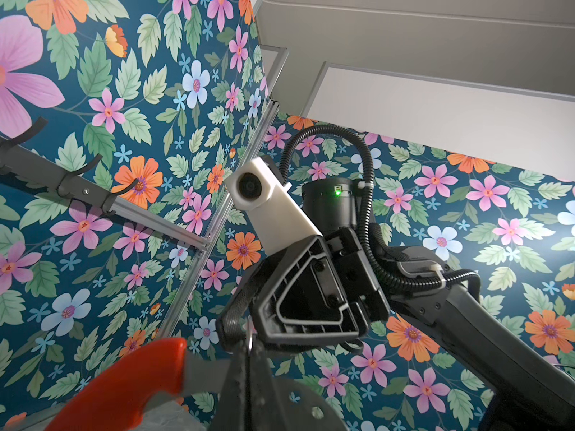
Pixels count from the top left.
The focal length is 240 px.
**Is it the case that point (x=178, y=74) lies farther from the camera than point (x=434, y=306)?**
Yes

**Any idea how far point (x=147, y=320) is from point (x=161, y=268), in cm? Reply in plain English.**
Close to 15 centimetres.

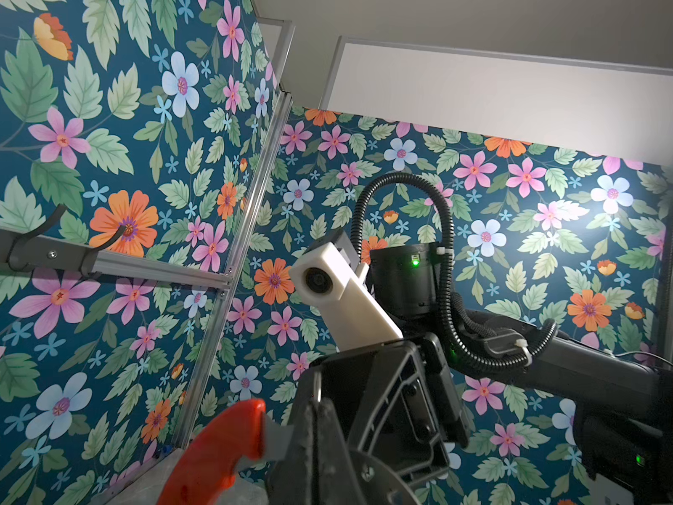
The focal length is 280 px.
**Is it the case that point (x=626, y=125) lies farther from the camera than point (x=166, y=343)?**
Yes

**Any idea how far point (x=626, y=125) is from point (x=317, y=187), in cm? Reply in plain English.**
Close to 80 centimetres.

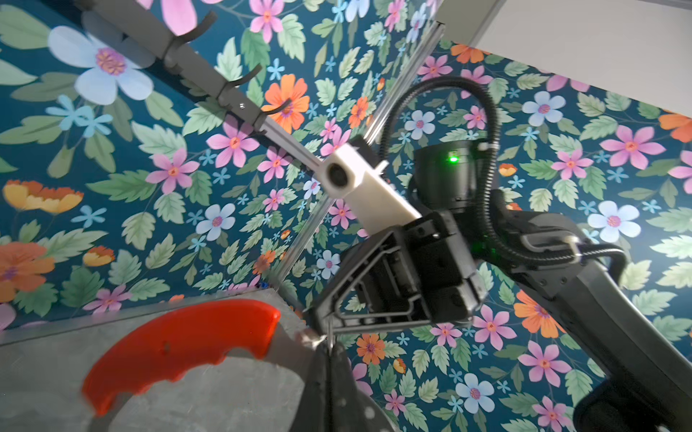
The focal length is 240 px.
**Is it the case that point (x=512, y=404) lies farther from the camera than point (x=82, y=409)?**
Yes

**Any idea how far point (x=82, y=409) is from point (x=512, y=404), in cm? Reply in plain English.**
Close to 83 centimetres.

